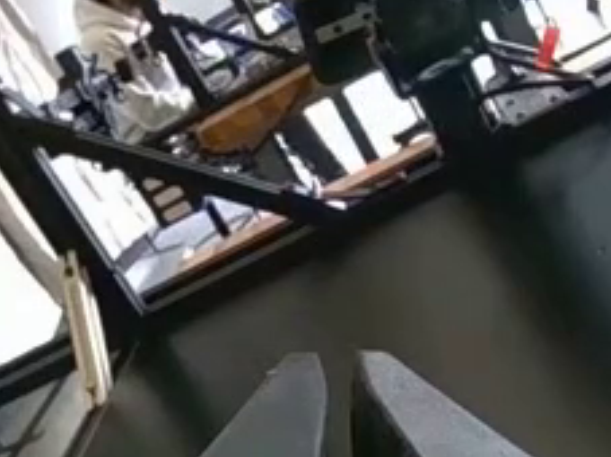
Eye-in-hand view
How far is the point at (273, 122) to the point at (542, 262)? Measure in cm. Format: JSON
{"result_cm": 145.3}

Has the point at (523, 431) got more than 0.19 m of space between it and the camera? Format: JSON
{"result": true}

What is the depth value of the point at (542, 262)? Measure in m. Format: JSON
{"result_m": 0.552}

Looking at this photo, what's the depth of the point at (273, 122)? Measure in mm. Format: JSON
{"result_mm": 1965}

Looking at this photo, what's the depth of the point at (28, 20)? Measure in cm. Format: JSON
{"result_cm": 351.6}

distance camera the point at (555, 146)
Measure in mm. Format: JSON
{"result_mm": 720}

